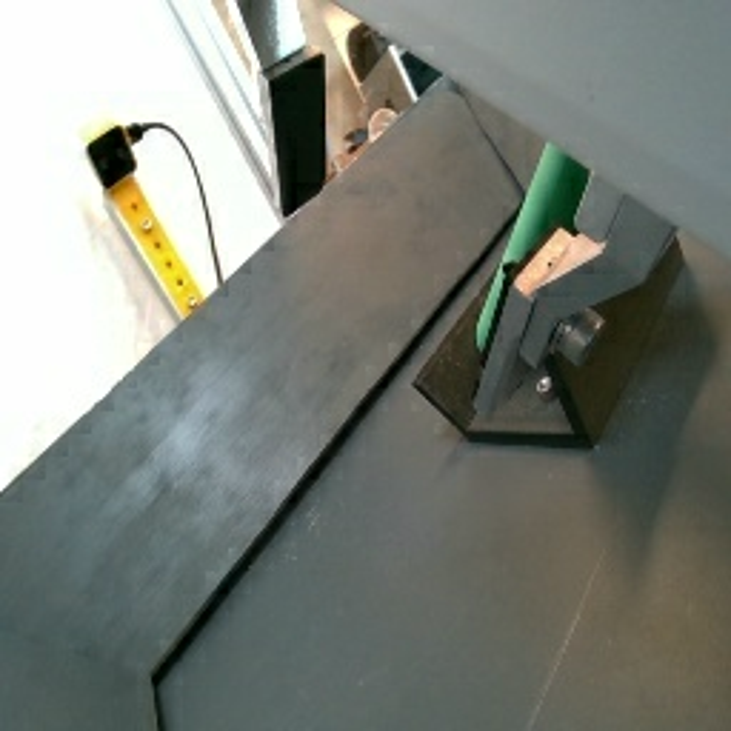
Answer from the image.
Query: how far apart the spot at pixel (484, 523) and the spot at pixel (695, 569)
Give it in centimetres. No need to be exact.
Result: 9cm
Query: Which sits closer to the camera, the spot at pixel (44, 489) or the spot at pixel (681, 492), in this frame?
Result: The spot at pixel (681, 492)
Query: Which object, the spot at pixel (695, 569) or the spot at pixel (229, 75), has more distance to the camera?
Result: The spot at pixel (229, 75)
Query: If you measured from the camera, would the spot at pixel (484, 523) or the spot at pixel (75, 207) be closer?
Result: The spot at pixel (484, 523)
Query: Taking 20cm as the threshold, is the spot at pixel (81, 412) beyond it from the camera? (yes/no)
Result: Yes
